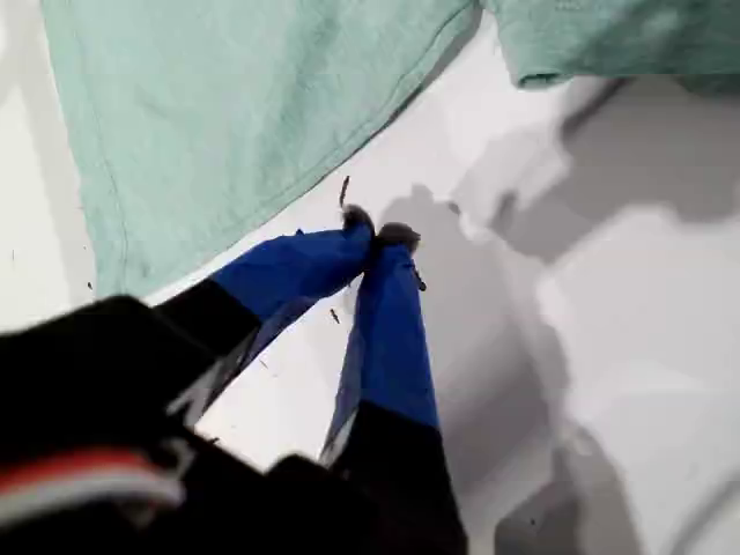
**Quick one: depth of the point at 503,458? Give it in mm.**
205 millimetres, roughly.

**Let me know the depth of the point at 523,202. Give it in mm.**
191 millimetres.

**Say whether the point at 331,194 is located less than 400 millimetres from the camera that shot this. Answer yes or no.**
yes

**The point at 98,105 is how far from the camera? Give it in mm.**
Roughly 299 millimetres.

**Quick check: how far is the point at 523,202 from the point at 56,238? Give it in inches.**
10.5 inches

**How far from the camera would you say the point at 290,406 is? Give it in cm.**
Somewhere near 25.2 centimetres.

